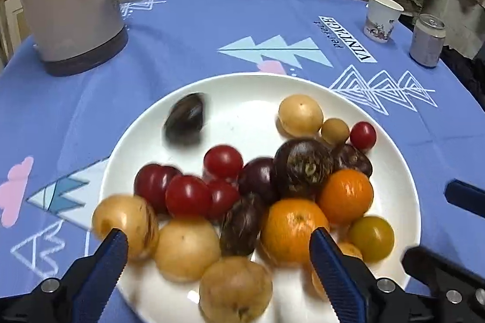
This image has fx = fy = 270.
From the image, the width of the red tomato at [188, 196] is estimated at 29 mm.
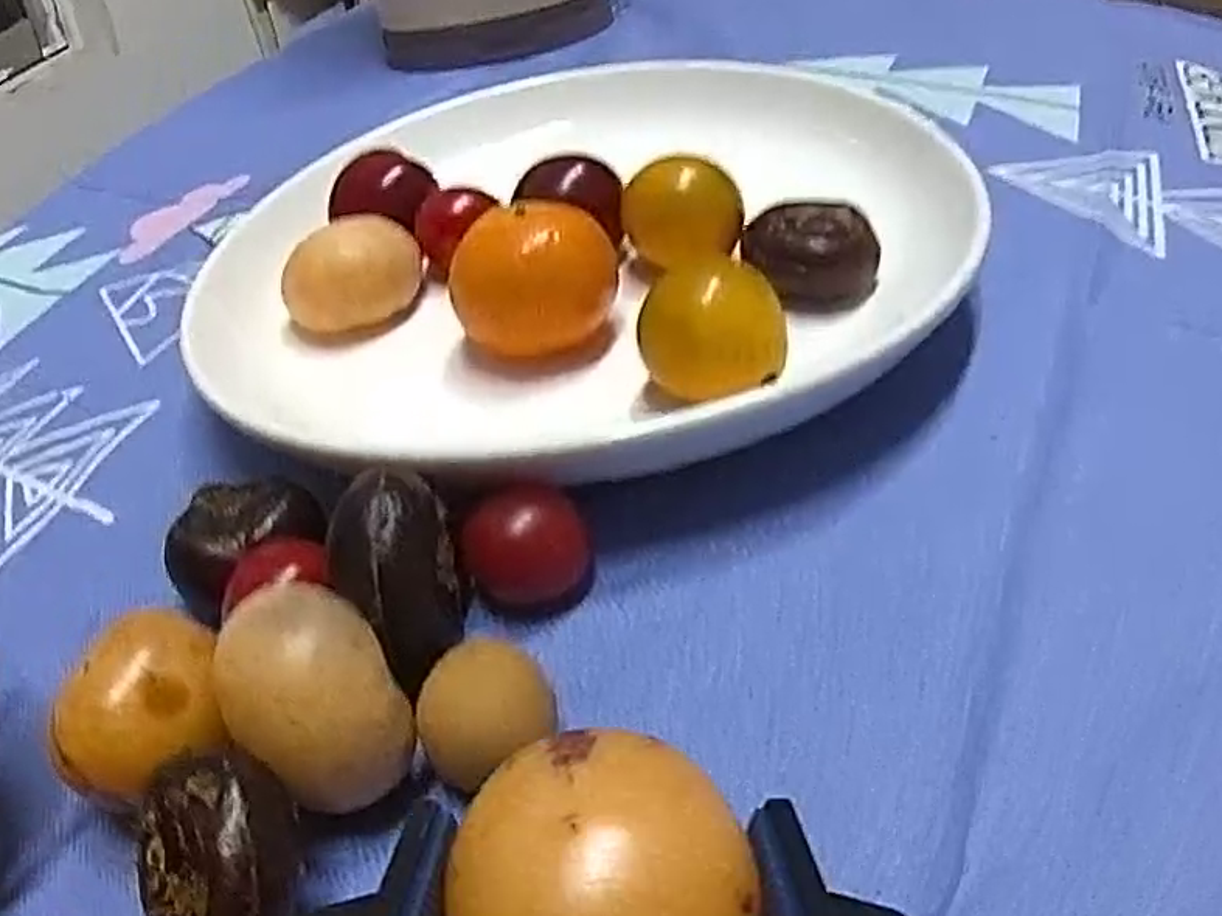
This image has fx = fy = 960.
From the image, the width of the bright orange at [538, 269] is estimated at 46 mm.
